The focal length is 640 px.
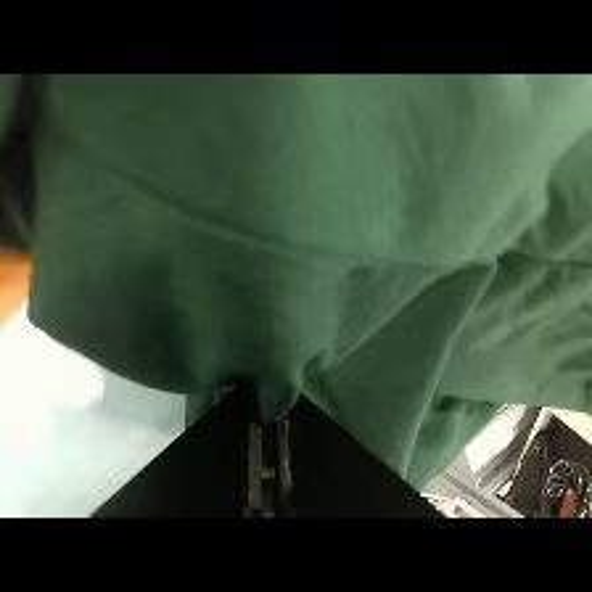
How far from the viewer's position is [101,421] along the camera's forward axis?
199 mm

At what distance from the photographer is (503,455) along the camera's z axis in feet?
1.940

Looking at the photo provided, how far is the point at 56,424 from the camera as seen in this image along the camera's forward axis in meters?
0.187

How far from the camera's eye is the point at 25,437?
181 mm

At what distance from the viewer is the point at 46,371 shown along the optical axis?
176 mm

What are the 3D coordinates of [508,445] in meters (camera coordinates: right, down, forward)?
(0.216, 0.129, 0.588)

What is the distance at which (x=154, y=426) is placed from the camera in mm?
218

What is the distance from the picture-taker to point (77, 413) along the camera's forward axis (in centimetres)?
19.1

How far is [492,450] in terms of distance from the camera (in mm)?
555

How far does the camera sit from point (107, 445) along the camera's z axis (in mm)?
206
